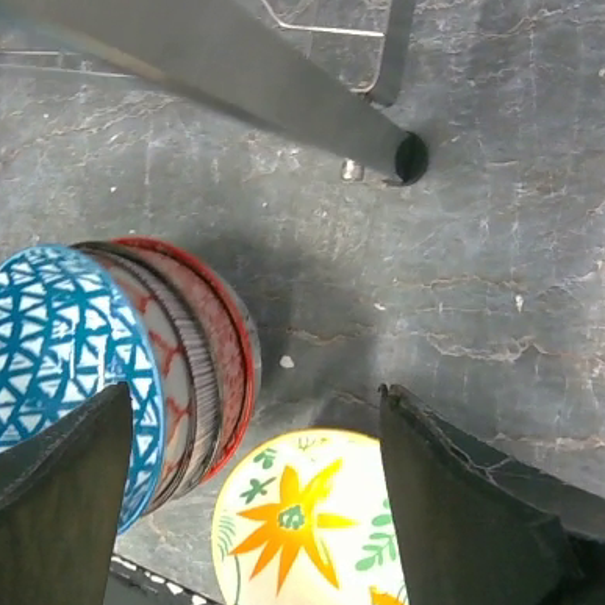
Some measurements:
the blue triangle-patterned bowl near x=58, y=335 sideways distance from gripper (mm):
left by 88
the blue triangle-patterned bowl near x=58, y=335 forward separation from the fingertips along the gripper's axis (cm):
9.2
